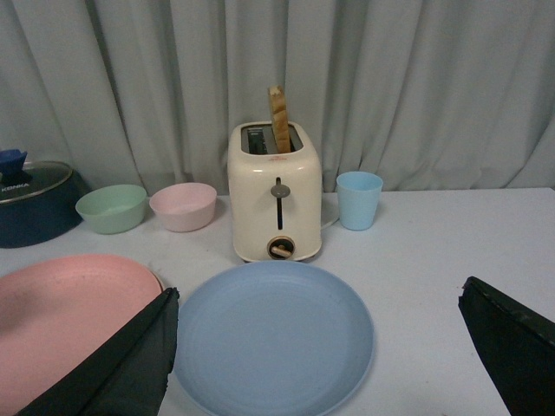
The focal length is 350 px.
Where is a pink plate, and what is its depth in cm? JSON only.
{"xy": [64, 305], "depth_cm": 45.1}
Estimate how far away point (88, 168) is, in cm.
66.2
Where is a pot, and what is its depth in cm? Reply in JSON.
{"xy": [41, 192], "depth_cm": 55.6}
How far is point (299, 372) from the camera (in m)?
0.36
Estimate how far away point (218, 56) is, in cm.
55.5
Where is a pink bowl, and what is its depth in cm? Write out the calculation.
Pixel: (192, 199)
Opposite edges: (151, 207), (214, 207)
Apparent span = 214 - 151 = 63 px
True span: about 11.0 cm
Depth = focal length * true span / apparent span = 350 * 11.0 / 63 = 61.1 cm
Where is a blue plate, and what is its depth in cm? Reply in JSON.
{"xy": [276, 334], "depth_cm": 40.3}
